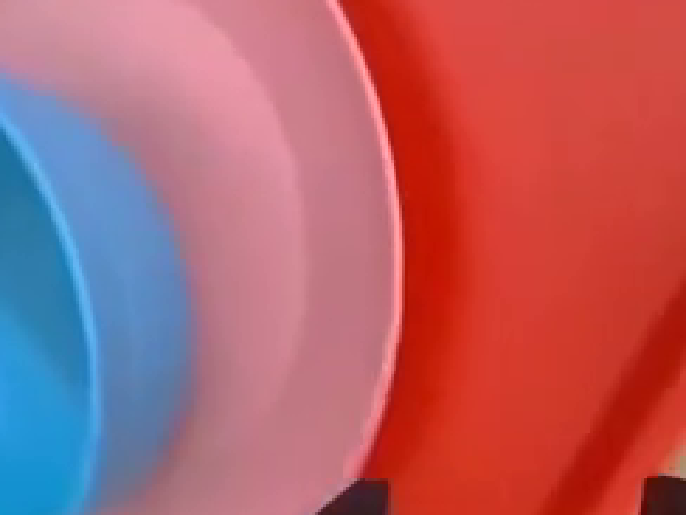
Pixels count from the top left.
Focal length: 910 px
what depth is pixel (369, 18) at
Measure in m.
0.260
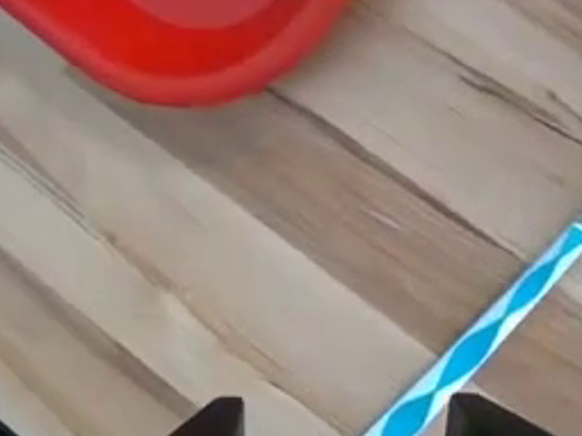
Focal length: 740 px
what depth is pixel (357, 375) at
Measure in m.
0.259
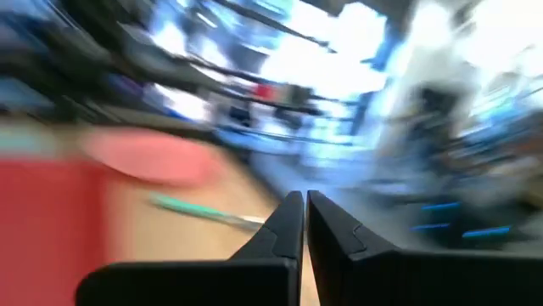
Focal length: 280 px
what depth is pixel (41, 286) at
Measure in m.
0.242
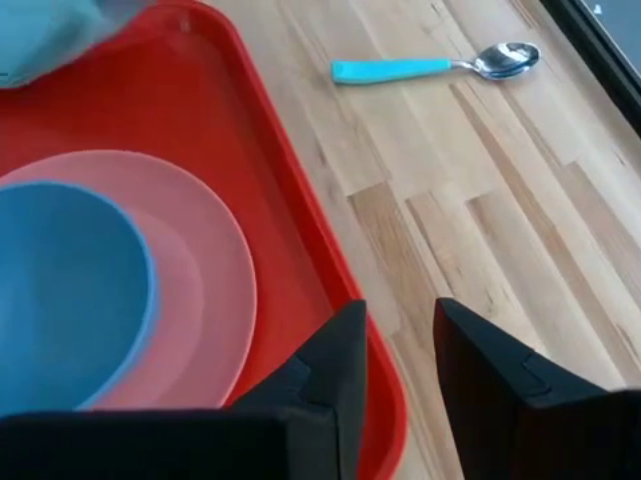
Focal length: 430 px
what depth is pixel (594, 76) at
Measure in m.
0.399
